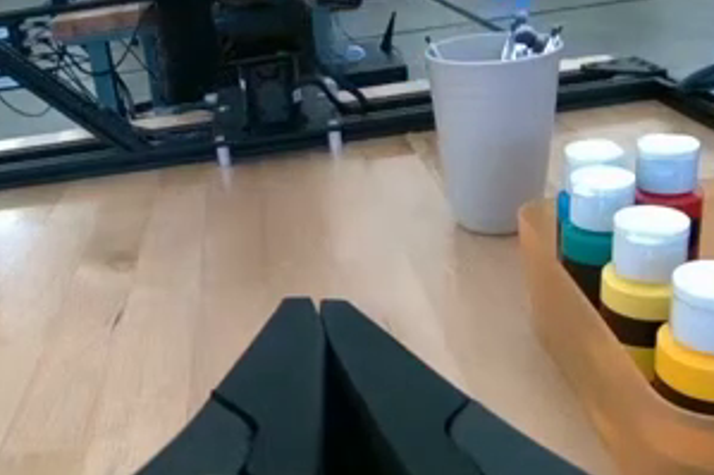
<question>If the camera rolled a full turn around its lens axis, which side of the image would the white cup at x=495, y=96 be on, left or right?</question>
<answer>right</answer>
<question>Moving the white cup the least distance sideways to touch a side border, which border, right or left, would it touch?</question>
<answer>right</answer>
